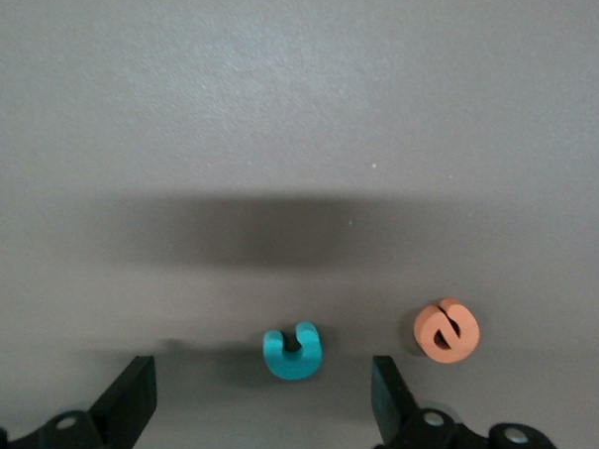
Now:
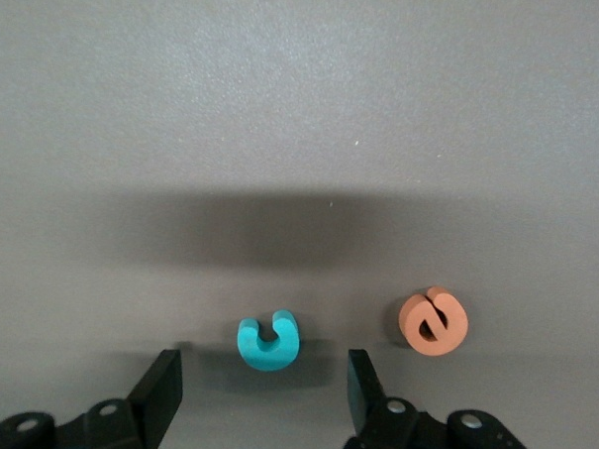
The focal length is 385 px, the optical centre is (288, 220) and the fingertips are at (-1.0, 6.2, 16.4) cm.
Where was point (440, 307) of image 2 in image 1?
[453, 318]
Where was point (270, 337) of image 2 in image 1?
[294, 347]
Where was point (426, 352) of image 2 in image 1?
[440, 360]
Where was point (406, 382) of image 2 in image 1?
[423, 387]
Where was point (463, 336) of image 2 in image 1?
[475, 345]
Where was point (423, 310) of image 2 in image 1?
[437, 321]
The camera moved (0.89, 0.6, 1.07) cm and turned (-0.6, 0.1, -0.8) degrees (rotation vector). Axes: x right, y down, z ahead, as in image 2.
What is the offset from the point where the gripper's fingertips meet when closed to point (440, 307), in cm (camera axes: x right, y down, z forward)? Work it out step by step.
In image 1: (453, 318)
Lens distortion: small, but the shift is too small to rely on once the turn is undone
Depth ≈ 15.0 cm
Right of the camera = (x - centre x) * depth / focal length = (440 - 288) * 15.0 / 385 = 5.9 cm
Down from the camera = (y - centre y) * depth / focal length = (307 - 220) * 15.0 / 385 = 3.4 cm
Offset = (right, down, depth) - fingertips = (5.9, 3.4, 15.0) - (-1.0, 6.2, 16.4) = (6.9, -2.8, -1.4) cm
If I closed now, would that point be between the fingertips? no
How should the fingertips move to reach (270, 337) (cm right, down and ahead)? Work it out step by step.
In image 1: (294, 347)
Lens distortion: small
Without the rotation = (294, 347) rotated by (0.6, -0.1, 0.8) degrees = (292, 343)
Shift in x = 292 - 270 = 22 px
Pixels from centre = 292 - 288 = 4 px
Depth = (focal length * move right - pixels from centre * move ahead) / shift = (385 * 0.89 - 4 * 1.07) / 22 = (342.65 - 4.28) / 22 = 338.37 / 22 = 15.4 cm
Right of the camera = (x - centre x) * depth / focal length = (270 - 288) * 15.4 / 385 = -0.7 cm
Down from the camera = (y - centre y) * depth / focal length = (337 - 220) * 15.4 / 385 = 4.7 cm
Offset = (right, down, depth) - fingertips = (-0.7, 4.7, 15.4) - (-1.0, 6.2, 16.4) = (0.3, -1.5, -1.0) cm
If I closed now, would that point be between the fingertips? maybe
